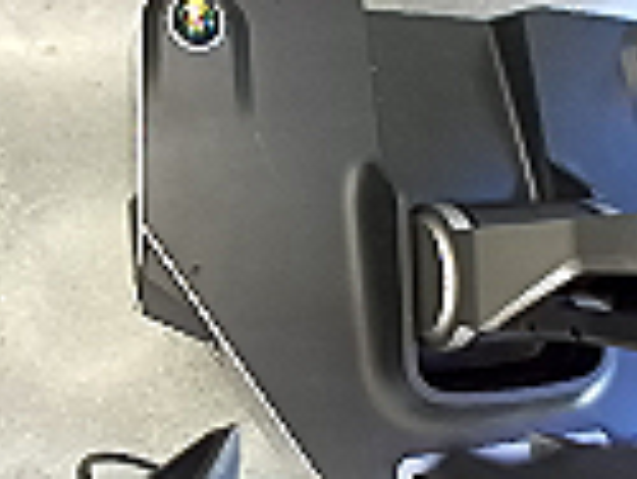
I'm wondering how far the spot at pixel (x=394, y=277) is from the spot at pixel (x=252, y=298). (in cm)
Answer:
12.7 centimeters
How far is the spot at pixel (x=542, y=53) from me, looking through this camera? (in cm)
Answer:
53.8 centimeters
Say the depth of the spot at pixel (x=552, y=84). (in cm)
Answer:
53.4 centimeters
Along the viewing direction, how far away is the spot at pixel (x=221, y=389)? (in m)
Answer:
0.709 meters
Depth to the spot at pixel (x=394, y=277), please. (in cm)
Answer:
40.9 centimeters
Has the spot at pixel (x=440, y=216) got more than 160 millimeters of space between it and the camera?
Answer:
yes
